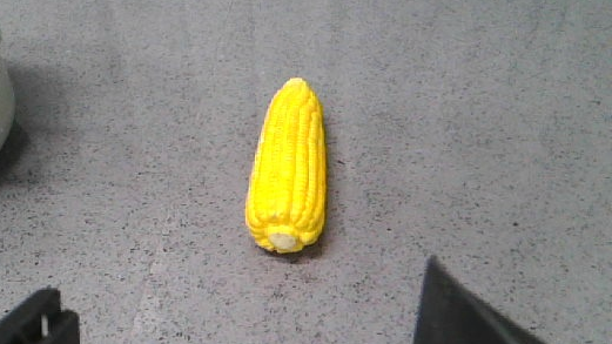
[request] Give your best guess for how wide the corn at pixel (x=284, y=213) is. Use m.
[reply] 0.049 m
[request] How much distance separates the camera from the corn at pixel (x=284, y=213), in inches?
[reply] 13.9 in
